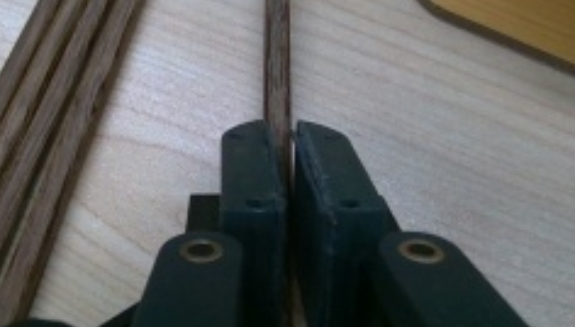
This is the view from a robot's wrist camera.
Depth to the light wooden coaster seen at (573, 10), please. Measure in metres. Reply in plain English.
That's 0.13 m.
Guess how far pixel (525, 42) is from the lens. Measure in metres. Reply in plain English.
0.13 m, roughly.
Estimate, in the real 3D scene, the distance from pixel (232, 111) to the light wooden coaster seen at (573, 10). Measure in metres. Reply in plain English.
Around 0.08 m.
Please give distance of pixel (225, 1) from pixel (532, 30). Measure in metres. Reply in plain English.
approx 0.07 m
